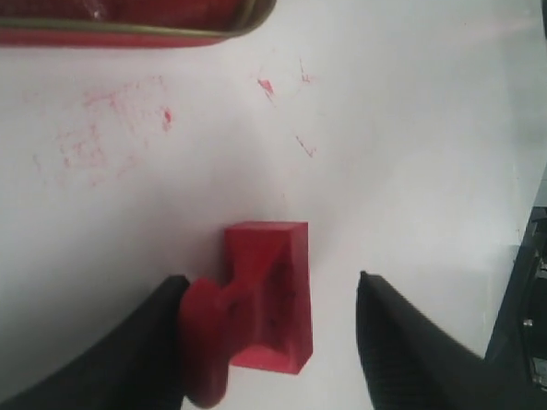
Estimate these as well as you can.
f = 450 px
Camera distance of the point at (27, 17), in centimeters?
8.4
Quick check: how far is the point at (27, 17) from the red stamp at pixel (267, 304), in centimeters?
8.5
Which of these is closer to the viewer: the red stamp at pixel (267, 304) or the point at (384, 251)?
red stamp at pixel (267, 304)
